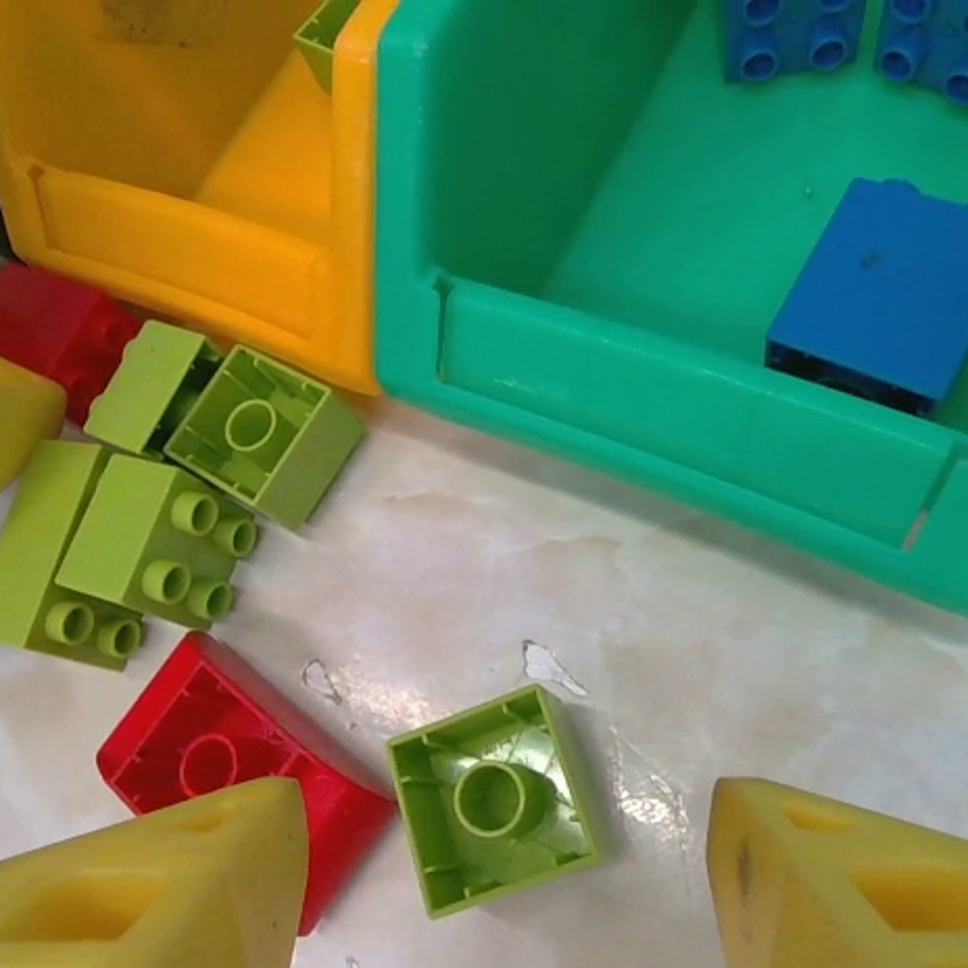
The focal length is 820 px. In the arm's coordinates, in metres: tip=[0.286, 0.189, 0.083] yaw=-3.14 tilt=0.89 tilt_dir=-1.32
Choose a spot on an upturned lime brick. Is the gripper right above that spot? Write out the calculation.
Upturned lime brick: pixel (493, 800)
Spot straight below the gripper: (594, 831)
Error right in the image: about -0.020 m
Error up in the image: about 0.005 m
Image right, in the arm's axes = (cos(yaw), sin(yaw)) = (cos(-3.14), sin(-3.14)) = (-1.000, -0.002)
Image up, in the arm's axes = (-sin(yaw), cos(yaw)) = (0.002, -1.000)
Move = error right * image right + error up * image up = -0.020 * (-1.000, -0.002) + 0.005 * (0.002, -1.000) = (0.020, -0.005) m
Target = tip + move = (0.286, 0.189) + (0.020, -0.005) = (0.306, 0.184) m
Length of the move = sqrt(0.020^2 + (-0.005)^2) = 0.021 m
Lined up (within 0.02 m)? 0.021 >= 0.02, so no
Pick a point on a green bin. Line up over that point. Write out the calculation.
Green bin: pixel (670, 407)
Spot straight below the gripper: (594, 831)
Error right in the image: about 0.020 m
Error up in the image: about 0.067 m
Image right, in the arm's axes = (cos(yaw), sin(yaw)) = (cos(-3.14), sin(-3.14)) = (-1.000, -0.002)
Image up, in the arm's axes = (-sin(yaw), cos(yaw)) = (0.002, -1.000)
Move = error right * image right + error up * image up = 0.020 * (-1.000, -0.002) + 0.067 * (0.002, -1.000) = (-0.020, -0.067) m
Target = tip + move = (0.286, 0.189) + (-0.020, -0.067) = (0.266, 0.122) m
Length of the move = sqrt((-0.020)^2 + (-0.067)^2) = 0.070 m
Lined up before moving (within 0.02 m)? 0.070 >= 0.02, so no
